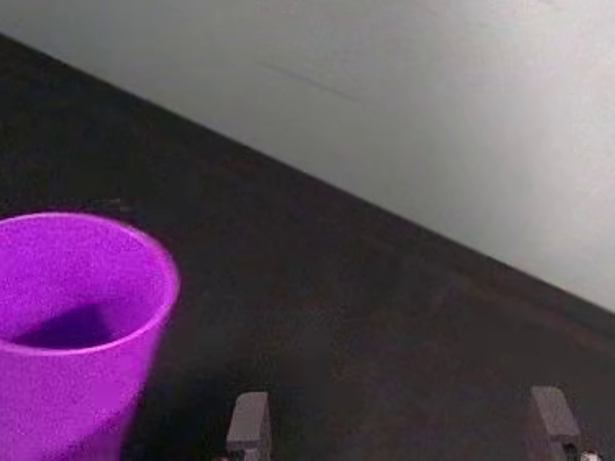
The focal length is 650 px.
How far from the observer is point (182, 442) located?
26.9cm

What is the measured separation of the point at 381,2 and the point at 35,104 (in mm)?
393

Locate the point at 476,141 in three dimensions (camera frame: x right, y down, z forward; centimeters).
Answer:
(19.1, -10.0, 71.2)

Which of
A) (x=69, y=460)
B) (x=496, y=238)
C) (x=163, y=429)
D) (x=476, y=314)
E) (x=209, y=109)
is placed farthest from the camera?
(x=209, y=109)

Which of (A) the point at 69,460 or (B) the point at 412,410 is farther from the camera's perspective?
(B) the point at 412,410

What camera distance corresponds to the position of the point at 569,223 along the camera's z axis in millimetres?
710

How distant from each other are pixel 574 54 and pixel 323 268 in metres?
0.417

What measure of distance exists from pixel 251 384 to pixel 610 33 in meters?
0.519

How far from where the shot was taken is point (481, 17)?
2.130 ft

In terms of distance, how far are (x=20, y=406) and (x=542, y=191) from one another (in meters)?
0.631

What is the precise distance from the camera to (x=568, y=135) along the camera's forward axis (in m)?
0.667

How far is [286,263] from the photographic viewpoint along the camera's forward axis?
0.369 metres

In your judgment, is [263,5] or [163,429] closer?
[163,429]

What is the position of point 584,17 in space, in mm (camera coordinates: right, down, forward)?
(276, -212, 608)

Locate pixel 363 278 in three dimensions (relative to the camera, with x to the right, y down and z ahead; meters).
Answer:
(0.033, 0.027, 0.374)

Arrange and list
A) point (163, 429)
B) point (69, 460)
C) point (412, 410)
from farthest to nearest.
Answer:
point (412, 410) → point (163, 429) → point (69, 460)

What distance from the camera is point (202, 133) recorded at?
462 mm

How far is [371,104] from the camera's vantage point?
0.742 metres

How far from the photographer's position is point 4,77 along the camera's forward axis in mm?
466

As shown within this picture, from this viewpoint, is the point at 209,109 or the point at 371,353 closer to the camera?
the point at 371,353

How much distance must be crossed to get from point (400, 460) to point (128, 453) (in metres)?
0.112

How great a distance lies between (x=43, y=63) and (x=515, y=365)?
0.403m

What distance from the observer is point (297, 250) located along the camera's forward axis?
0.381 m
